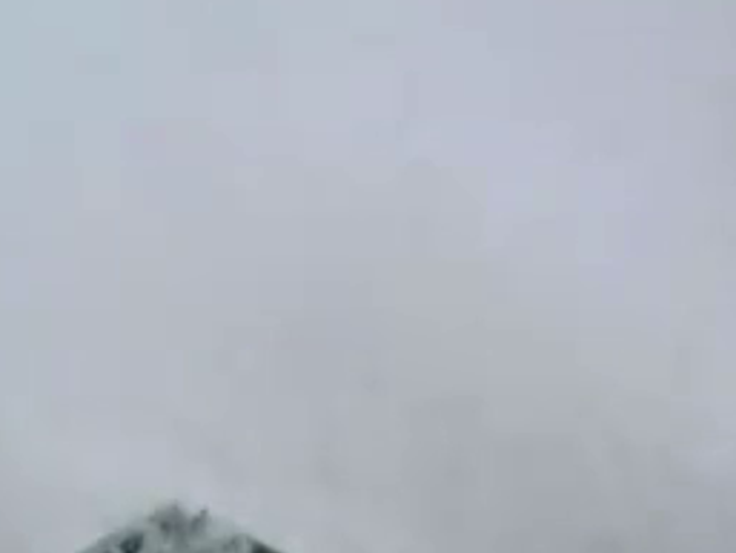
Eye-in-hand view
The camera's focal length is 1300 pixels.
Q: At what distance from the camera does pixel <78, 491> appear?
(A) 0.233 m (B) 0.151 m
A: A
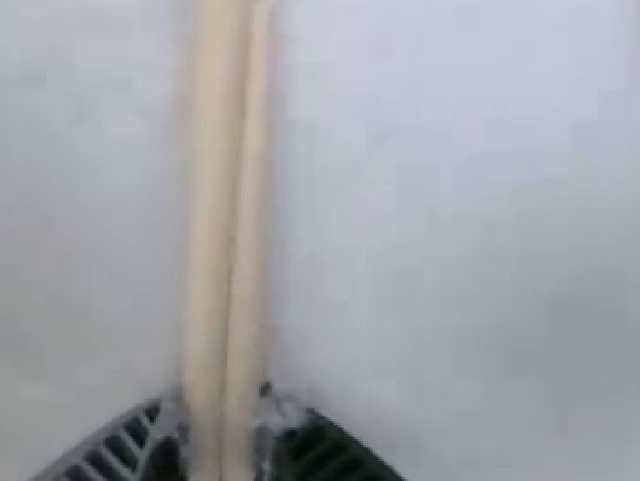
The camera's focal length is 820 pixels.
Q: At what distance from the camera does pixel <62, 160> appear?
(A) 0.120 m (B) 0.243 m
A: A
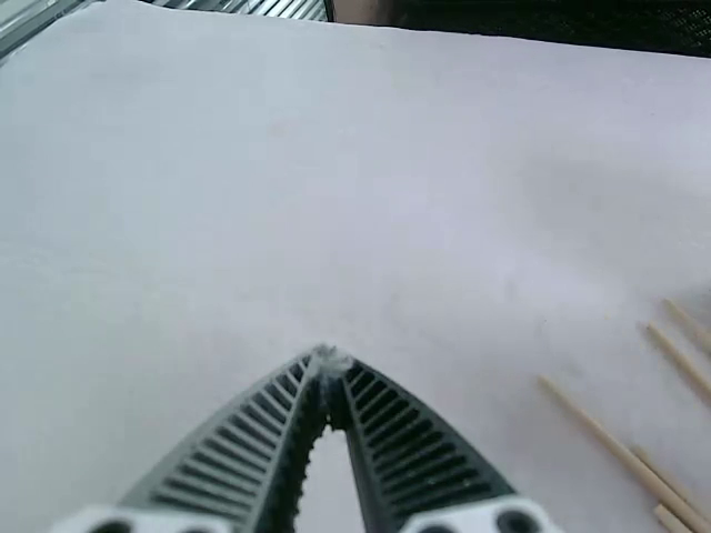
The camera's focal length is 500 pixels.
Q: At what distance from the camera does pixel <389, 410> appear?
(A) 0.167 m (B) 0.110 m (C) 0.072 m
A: B
